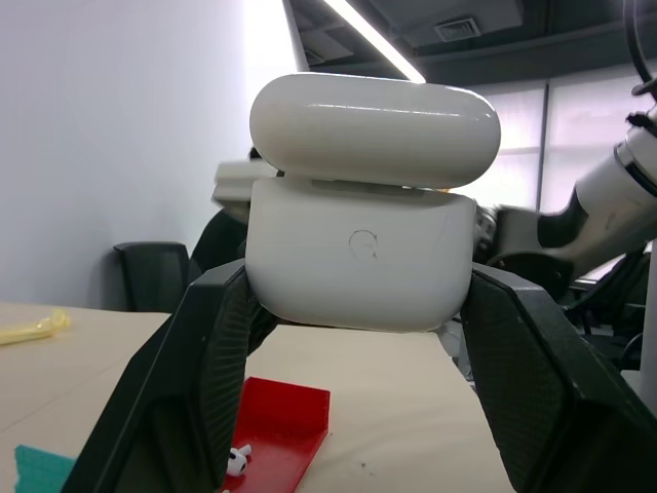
more remote of the surface at x=322, y=118 and the surface at x=597, y=202	the surface at x=597, y=202
farther target (the surface at x=611, y=371, the surface at x=394, y=257)	the surface at x=394, y=257
the surface at x=359, y=193 ↔ the surface at x=322, y=118 distance	1.9 centimetres
